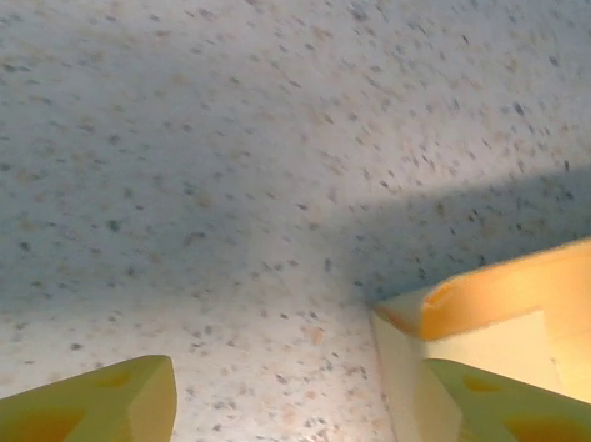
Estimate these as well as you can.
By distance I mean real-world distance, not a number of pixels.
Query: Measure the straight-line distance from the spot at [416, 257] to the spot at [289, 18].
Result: 10 cm.
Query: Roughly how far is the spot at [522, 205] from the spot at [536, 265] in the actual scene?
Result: 2 cm.
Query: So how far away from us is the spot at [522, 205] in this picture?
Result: 19 cm.
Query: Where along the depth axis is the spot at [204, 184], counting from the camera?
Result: 16 cm.
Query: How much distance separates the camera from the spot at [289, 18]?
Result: 17 cm.
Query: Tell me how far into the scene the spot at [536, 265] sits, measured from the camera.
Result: 18 cm.
